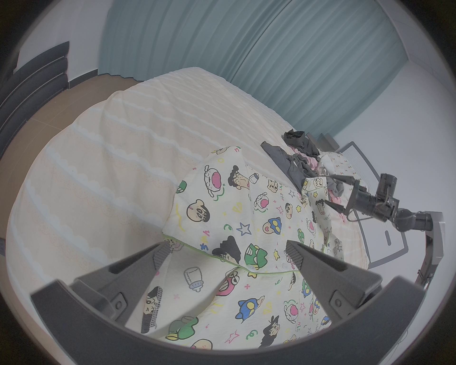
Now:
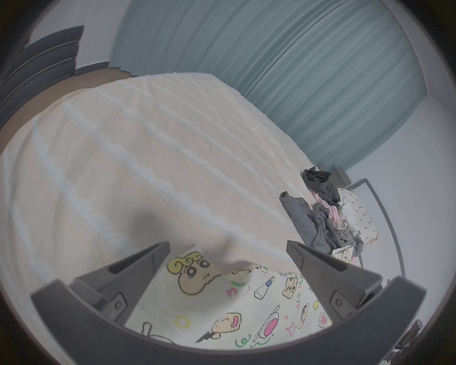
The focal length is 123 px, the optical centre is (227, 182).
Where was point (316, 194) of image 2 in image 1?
[296, 149]
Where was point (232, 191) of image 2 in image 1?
[228, 137]
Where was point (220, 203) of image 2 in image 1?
[223, 141]
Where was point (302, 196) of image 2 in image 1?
[281, 147]
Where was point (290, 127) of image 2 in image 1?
[274, 103]
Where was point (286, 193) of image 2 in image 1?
[264, 142]
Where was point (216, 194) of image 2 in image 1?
[220, 137]
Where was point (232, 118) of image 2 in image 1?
[222, 100]
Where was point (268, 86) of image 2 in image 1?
[249, 69]
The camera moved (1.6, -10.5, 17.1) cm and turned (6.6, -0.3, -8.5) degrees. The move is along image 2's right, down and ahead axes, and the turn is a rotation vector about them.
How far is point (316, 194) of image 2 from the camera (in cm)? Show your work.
Match in image 1: (296, 149)
Lens distortion: too large to triangulate
Depth by eye ≈ 46.5 cm
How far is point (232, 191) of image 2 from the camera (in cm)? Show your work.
Match in image 1: (228, 137)
Lens distortion: small
Without the rotation = (228, 137) rotated by (-6.6, 0.3, 8.5) degrees = (234, 153)
Disparity in y = 153 - 191 = -38 px
Pixels from centre = 153 - 182 = -29 px
Depth = (focal length × move down - pixels from centre × move ahead) / disparity = (123 × (-10.5) - (-29) × 17.1) / (-38) = (-1291.5 - (-495.9)) / (-38) = -795.6 / (-38) = 20.9 cm
